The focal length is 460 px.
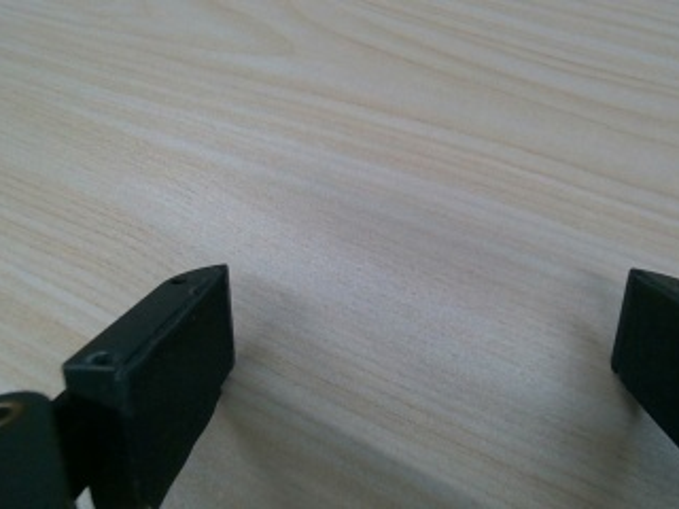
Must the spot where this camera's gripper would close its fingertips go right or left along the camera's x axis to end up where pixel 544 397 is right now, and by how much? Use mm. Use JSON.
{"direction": "right", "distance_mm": 27}

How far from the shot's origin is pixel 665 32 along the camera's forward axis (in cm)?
14.7

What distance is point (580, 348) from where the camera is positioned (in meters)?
0.101

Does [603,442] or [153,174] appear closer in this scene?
[603,442]

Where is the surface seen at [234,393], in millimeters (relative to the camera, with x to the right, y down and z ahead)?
(-23, 31, 103)

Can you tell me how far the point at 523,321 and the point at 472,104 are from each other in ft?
0.228

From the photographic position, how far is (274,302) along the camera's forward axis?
0.112m

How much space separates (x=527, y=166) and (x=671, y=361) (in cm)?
7.0

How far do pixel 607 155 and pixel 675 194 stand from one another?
20mm

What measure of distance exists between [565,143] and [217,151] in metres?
0.100

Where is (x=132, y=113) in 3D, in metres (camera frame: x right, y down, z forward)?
(-0.062, -0.043, 0.145)

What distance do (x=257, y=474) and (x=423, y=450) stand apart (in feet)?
0.112

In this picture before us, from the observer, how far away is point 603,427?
93mm

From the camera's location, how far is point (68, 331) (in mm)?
113

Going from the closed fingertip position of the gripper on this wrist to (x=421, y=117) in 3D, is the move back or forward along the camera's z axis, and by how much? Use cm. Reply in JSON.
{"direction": "forward", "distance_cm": 2.5}

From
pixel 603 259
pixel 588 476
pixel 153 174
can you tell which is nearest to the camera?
pixel 588 476

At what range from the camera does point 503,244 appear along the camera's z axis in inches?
4.52

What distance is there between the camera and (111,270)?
12.0 cm

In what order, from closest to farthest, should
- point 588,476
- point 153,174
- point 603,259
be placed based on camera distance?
1. point 588,476
2. point 603,259
3. point 153,174

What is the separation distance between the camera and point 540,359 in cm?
10.1

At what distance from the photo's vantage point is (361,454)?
3.75 inches

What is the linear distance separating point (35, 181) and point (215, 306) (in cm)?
8.8

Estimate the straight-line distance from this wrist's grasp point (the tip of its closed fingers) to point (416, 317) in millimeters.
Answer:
9

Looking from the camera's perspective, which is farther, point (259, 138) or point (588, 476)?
point (259, 138)

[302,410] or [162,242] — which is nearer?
[302,410]

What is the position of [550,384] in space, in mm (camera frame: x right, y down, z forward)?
(47, 29, 98)

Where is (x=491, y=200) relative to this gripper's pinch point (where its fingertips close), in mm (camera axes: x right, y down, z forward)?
(23, -21, 10)
